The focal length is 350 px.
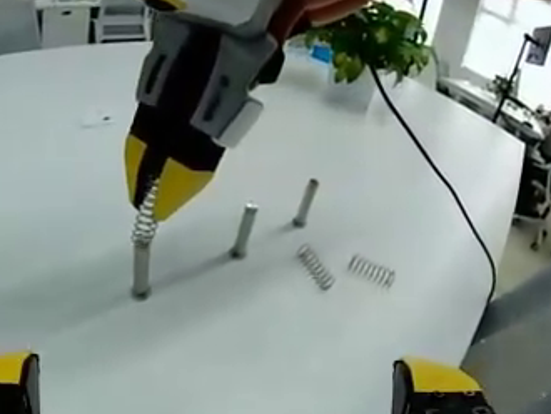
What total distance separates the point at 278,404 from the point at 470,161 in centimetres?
86.8

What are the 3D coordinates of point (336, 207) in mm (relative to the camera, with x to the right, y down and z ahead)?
(82, 1, 469)

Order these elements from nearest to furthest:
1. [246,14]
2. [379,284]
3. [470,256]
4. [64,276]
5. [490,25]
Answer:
1. [246,14]
2. [64,276]
3. [379,284]
4. [470,256]
5. [490,25]

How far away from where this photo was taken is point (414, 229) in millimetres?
478

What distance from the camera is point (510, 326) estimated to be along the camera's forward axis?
0.338 metres

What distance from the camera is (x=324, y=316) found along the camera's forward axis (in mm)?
308

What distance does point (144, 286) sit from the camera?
26.3cm

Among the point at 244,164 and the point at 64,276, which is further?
the point at 244,164

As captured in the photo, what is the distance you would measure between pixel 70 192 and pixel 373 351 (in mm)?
353

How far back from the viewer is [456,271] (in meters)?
0.422

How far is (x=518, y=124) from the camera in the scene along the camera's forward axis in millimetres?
2509

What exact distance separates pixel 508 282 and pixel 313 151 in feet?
6.711

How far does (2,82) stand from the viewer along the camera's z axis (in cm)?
56.5

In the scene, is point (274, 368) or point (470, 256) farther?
point (470, 256)

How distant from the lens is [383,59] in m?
0.821

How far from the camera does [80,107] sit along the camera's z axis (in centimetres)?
53.2

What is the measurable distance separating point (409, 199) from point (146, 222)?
448mm

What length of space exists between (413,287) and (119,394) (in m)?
0.315

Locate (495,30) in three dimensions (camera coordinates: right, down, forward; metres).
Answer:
(3.536, -2.653, 4.219)

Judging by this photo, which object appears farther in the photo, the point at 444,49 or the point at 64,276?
the point at 444,49

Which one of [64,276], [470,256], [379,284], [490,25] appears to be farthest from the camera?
[490,25]

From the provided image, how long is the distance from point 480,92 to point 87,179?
407.0cm

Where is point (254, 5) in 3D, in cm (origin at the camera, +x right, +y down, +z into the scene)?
(-0.7, -9.6, 15.0)
